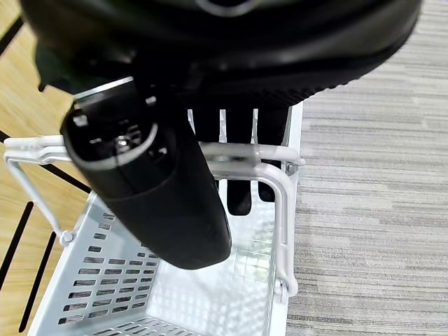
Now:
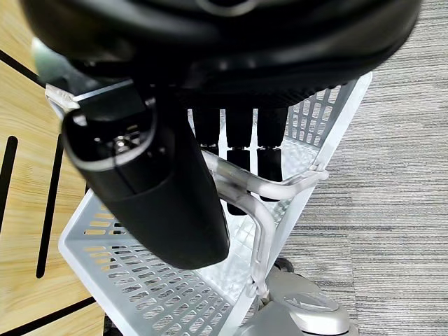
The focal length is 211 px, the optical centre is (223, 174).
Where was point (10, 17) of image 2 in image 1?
[1, 83]
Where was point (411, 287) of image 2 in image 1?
out of view
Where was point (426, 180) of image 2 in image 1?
[384, 275]
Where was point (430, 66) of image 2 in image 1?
[385, 168]
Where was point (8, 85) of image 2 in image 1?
out of view
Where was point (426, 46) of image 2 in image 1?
[382, 150]
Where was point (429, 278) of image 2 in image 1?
out of view
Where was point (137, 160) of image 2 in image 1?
on the gripper
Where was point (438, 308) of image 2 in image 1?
out of view
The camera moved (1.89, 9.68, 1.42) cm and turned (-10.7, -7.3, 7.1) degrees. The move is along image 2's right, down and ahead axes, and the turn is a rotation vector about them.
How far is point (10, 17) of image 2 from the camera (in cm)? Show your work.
Same point in image 1: (1, 83)
Lens distortion: too large to triangulate
Depth by eye ≈ 35.8 cm
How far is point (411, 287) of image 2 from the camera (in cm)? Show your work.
Same point in image 1: out of view, so can't triangulate
Depth by eye ≈ 51.6 cm
